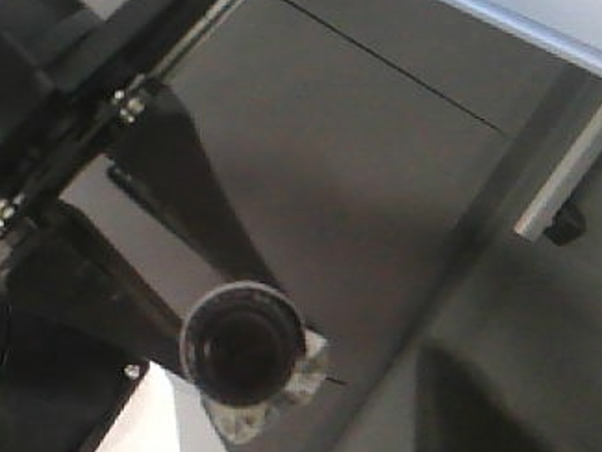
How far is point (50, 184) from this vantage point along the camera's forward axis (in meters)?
0.204

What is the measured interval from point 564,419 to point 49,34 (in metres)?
1.087

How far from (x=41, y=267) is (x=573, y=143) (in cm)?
104.9

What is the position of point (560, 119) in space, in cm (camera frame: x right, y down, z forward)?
(32.2, -13.4, 118.9)

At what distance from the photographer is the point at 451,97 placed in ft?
3.568

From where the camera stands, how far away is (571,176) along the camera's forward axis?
45.66 inches

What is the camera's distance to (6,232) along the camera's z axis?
7.68 inches

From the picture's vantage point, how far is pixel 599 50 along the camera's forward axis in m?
0.484

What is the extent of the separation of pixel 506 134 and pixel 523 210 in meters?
0.105

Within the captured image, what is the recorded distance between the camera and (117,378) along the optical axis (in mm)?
539

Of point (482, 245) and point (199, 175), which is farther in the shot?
point (482, 245)

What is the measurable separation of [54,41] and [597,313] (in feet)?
3.546

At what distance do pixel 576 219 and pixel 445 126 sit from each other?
23.5 cm

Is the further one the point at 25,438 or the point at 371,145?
the point at 371,145

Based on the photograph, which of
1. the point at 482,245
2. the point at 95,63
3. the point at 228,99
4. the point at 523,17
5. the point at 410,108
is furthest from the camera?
the point at 482,245

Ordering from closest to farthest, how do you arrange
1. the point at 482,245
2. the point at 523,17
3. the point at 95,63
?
1. the point at 95,63
2. the point at 523,17
3. the point at 482,245

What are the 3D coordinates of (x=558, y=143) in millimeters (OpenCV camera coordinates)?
(319, -104, 1188)

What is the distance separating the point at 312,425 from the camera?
1337 mm

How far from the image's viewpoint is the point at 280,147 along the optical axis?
1.007 m

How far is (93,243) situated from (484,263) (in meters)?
1.114

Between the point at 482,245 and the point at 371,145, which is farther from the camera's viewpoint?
the point at 482,245

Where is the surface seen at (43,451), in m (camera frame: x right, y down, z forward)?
(-0.154, 0.135, 0.540)

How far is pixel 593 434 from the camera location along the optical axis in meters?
1.145
